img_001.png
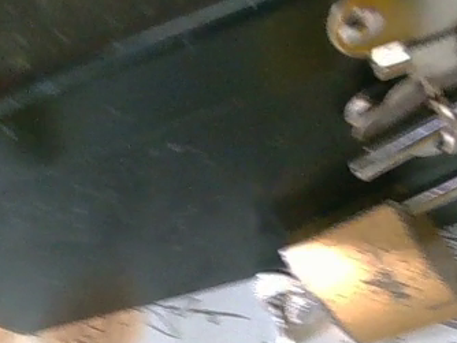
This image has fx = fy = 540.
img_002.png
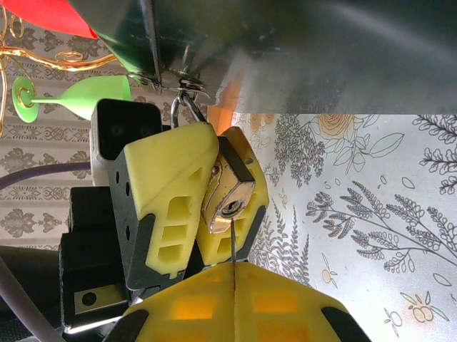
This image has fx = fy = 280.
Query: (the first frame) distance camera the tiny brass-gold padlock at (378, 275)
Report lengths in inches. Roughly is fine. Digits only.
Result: 4
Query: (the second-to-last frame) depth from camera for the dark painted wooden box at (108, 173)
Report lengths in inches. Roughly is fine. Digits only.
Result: 3
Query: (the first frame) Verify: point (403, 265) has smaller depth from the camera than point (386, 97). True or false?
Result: false
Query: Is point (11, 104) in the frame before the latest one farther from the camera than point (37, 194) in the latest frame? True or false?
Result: false
